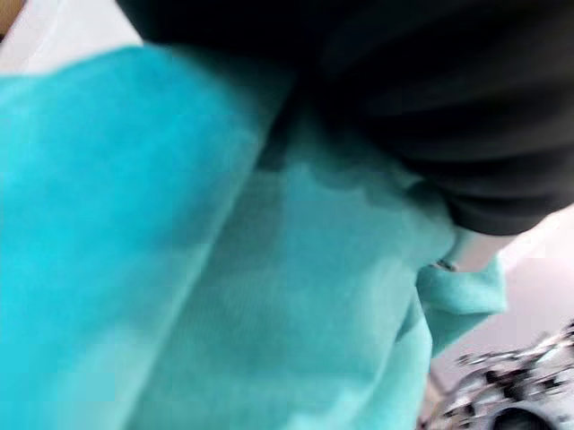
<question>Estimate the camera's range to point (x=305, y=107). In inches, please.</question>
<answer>2.7 inches</answer>
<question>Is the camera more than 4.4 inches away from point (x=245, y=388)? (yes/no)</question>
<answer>no</answer>
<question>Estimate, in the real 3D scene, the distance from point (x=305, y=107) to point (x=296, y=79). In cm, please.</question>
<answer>0.7 centimeters</answer>
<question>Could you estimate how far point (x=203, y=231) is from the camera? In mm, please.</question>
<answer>62 millimeters</answer>
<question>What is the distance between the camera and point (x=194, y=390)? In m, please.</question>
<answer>0.061 meters</answer>
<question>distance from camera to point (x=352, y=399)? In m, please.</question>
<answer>0.076 meters</answer>
